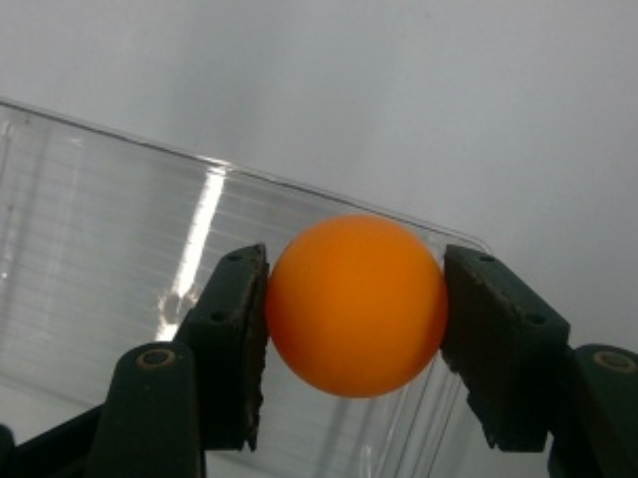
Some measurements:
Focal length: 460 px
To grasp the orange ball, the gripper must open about 33mm.
